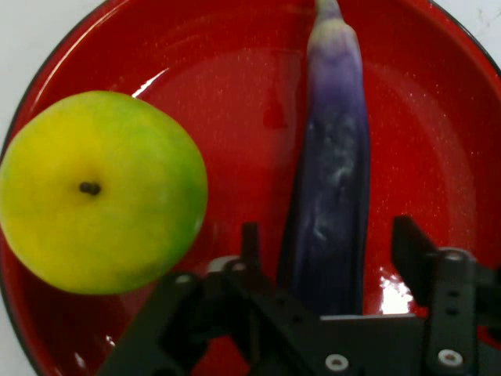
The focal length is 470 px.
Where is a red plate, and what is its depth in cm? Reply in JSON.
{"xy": [438, 110], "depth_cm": 23.9}
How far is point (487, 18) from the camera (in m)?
0.261
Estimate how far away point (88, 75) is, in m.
0.233
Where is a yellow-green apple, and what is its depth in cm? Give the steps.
Location: (99, 192)
Opposite edges: (103, 92), (103, 292)
Apparent size = 292 - 92 = 200 px
True size: about 7.8 cm
Depth = focal length * true size / apparent size = 470 * 7.8 / 200 = 18.3 cm
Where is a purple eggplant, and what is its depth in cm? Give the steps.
Location: (332, 180)
Opposite edges: (301, 155), (369, 160)
Apparent size = sqrt((369 - 301)^2 + (160 - 155)^2) = 68 px
True size: about 3.0 cm
Depth = focal length * true size / apparent size = 470 * 3.0 / 68 = 20.7 cm
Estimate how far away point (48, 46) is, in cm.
25.9
